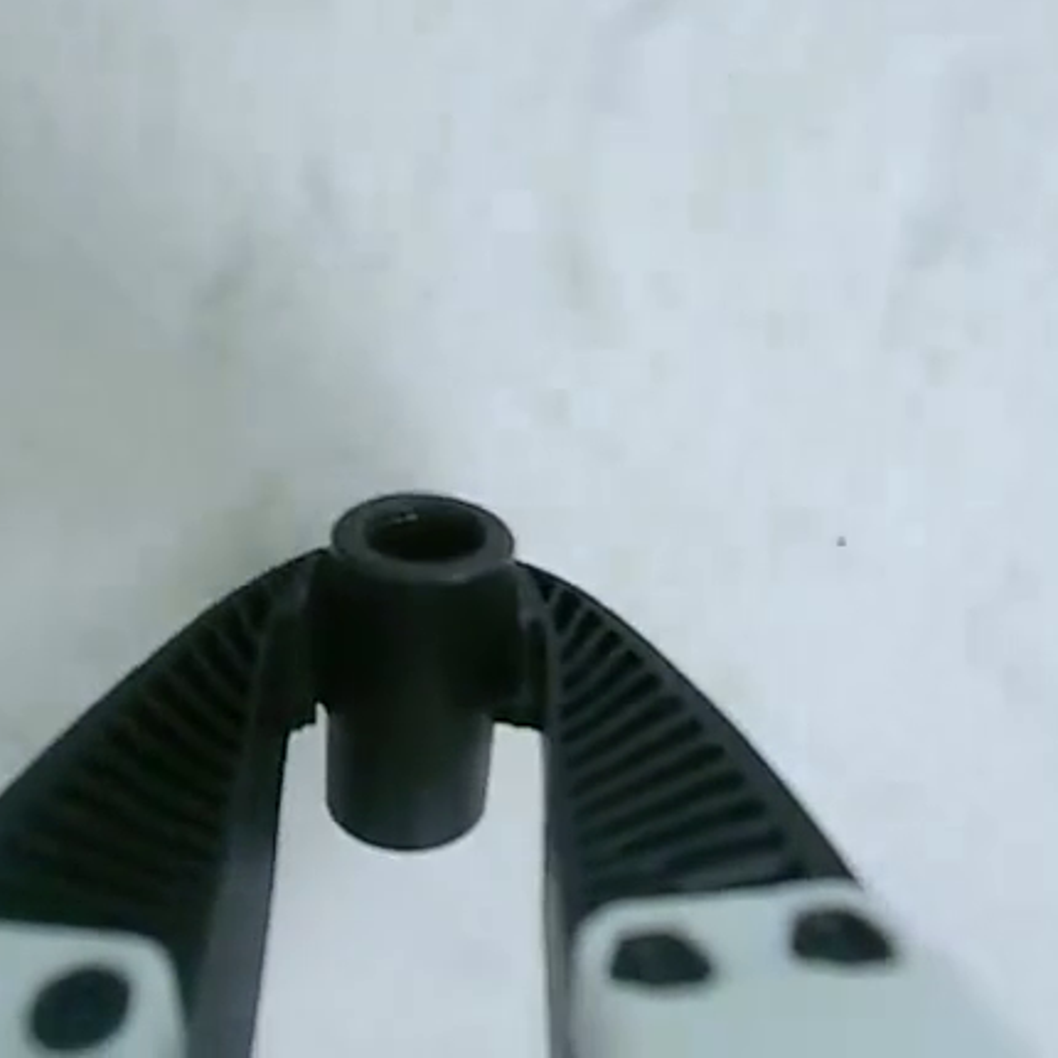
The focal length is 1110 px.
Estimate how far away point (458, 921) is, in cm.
16.1
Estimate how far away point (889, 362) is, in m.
0.161
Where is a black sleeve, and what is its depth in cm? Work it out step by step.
Pixel: (409, 727)
Opposite edges: (429, 495), (429, 847)
Apparent size = 847 - 495 = 352 px
Real size ~ 4.0 cm
Depth = focal length * real size / apparent size = 1110 * 4.0 / 352 = 12.6 cm
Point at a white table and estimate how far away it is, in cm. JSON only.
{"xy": [847, 247], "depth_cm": 15.7}
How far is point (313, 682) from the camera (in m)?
0.125
